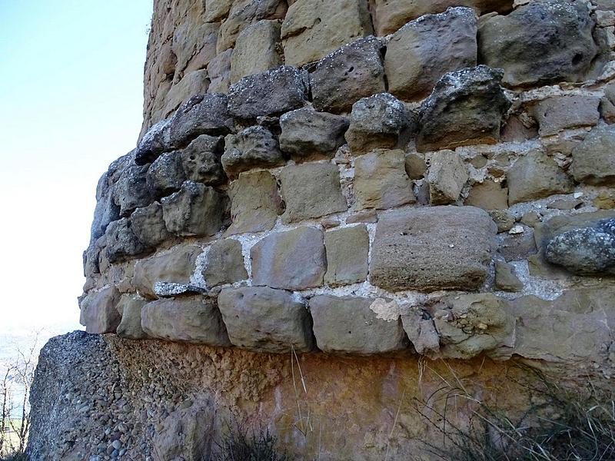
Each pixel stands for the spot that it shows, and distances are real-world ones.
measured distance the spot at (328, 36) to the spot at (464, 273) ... 1.6 m.
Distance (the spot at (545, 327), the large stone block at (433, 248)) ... 0.6 m.
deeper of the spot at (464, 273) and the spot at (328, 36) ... The spot at (328, 36).
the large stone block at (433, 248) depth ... 2.9 m.
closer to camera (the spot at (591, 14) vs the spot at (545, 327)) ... The spot at (545, 327).
